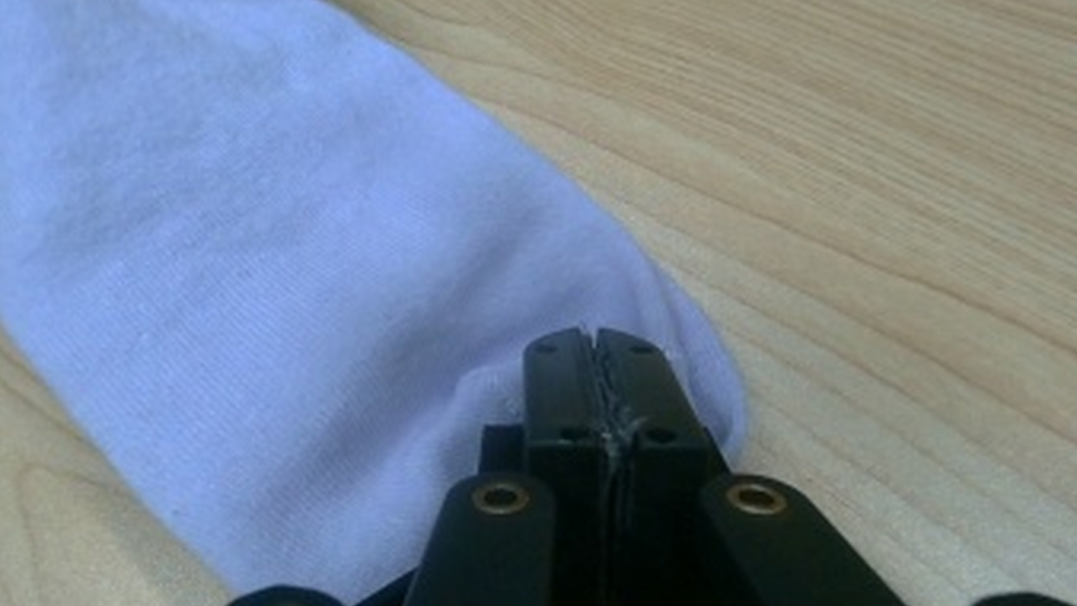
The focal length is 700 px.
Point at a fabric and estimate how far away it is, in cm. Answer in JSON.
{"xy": [278, 253], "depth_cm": 11.3}
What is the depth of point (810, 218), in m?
0.13
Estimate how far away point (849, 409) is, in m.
0.11
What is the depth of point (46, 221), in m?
0.11
